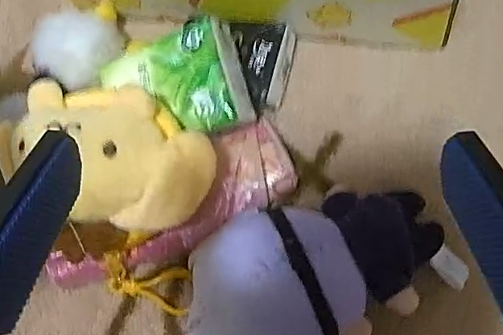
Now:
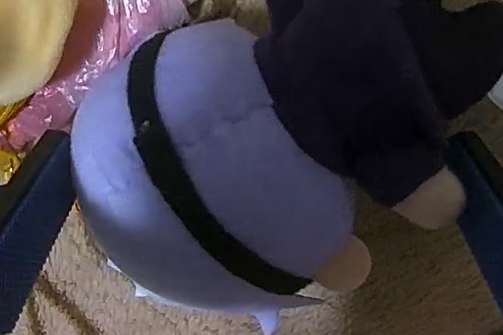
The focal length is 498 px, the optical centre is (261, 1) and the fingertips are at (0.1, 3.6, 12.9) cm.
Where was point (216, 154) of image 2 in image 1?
[324, 259]
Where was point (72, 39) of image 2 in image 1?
[202, 206]
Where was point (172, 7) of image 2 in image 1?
[262, 201]
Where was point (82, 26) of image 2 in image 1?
[208, 200]
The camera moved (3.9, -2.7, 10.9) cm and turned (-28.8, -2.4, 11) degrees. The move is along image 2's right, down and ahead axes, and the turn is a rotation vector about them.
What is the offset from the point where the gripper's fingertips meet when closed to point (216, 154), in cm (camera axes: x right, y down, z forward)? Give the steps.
In image 1: (324, 259)
Lens distortion: too large to triangulate
Depth ≈ 8.3 cm
Right of the camera = (x - centre x) · depth / focal length = (216 - 261) · 8.3 / 498 = -0.8 cm
Down from the camera = (y - centre y) · depth / focal length = (154 - 1) · 8.3 / 498 = 2.6 cm
Offset = (right, down, depth) - fingertips = (-0.8, 2.6, 8.3) - (0.1, 3.6, 12.9) = (-0.9, -1.0, -4.6) cm
Between the fingers? no
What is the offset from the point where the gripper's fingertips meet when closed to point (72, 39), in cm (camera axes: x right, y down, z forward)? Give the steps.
In image 1: (202, 206)
Lens distortion: significant, but it mostly cancels in the depth
Corrected for the turn = (202, 206) rotated by (28.8, 2.4, -11) degrees = (241, -49)
Disparity in x = 241 - 72 = 169 px
Pixels from centre = 241 - 261 = -20 px
Depth = (focal length · move right - pixels from centre · move ahead) / disparity = (498 · 3.9 - (-20) · 10.9) / 169 = (1942.2 - (-218)) / 169 = 2160.2 / 169 = 12.8 cm
Right of the camera ≈ -5.1 cm
Down from the camera ≈ 1.1 cm
Offset = (right, down, depth) - fingertips = (-5.1, 1.1, 12.8) - (0.1, 3.6, 12.9) = (-5.2, -2.5, -0.1) cm
Between the fingers? no
